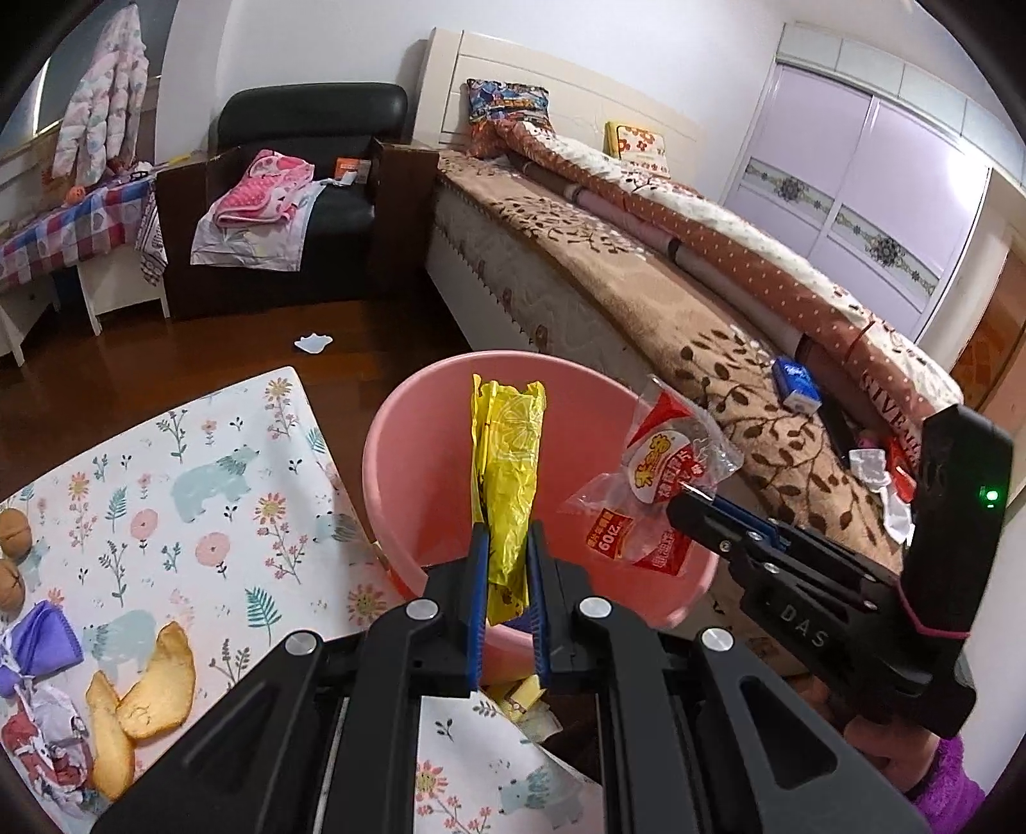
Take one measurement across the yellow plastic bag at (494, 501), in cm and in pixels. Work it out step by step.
True size ~ 2.0 cm
Edge pixels: (471, 499), (532, 505)
Size in pixels = sqrt((532 - 471)**2 + (505 - 499)**2) = 61 px
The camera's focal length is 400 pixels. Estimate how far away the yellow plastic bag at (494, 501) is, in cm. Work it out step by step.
Depth = focal length * true size / size in pixels = 400 * 2.0 / 61 = 13.1 cm
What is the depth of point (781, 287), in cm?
47.9
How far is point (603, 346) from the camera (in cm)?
57.4
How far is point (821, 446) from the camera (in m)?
0.365
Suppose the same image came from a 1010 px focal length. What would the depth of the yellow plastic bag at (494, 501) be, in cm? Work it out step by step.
Depth = focal length * true size / size in pixels = 1010 * 2.0 / 61 = 33.1 cm
